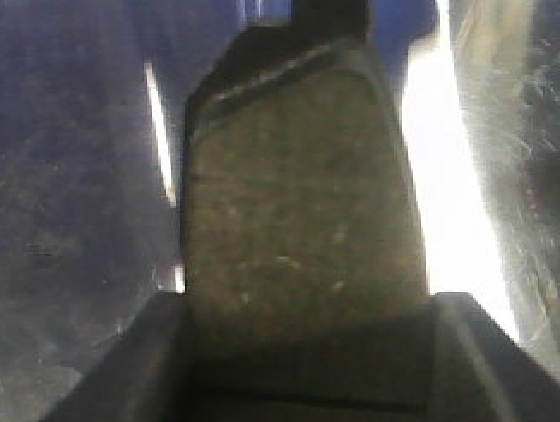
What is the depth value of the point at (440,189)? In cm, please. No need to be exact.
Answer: 41 cm
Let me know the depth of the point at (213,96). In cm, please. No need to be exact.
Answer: 10 cm
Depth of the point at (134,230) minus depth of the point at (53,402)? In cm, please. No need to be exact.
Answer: 5 cm
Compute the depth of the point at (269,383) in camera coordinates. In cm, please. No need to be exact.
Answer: 11 cm
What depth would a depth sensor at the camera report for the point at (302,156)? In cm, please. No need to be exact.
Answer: 11 cm
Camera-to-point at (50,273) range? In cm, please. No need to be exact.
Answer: 34 cm
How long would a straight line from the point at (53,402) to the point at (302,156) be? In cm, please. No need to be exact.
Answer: 23 cm
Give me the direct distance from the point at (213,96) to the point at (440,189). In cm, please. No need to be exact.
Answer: 32 cm
